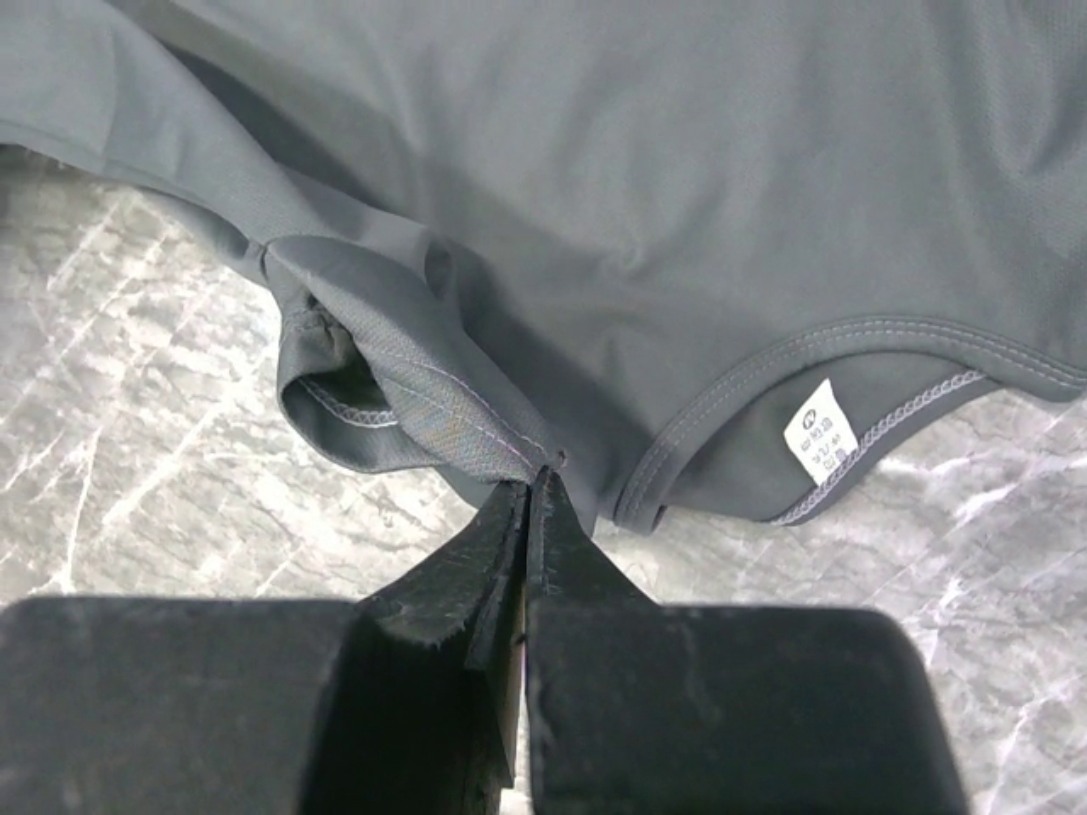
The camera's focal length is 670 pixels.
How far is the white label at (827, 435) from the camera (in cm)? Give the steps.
Real span ≈ 2.2 cm
Endpoints: (801, 411), (848, 455)
Span in pixels = √((848 - 801)² + (455 - 411)²) = 64 px
Depth = focal length · real span / span in pixels = 670 · 2.2 / 64 = 23.0 cm
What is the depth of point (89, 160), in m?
0.246
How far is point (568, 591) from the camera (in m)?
0.081
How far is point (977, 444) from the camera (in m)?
0.220
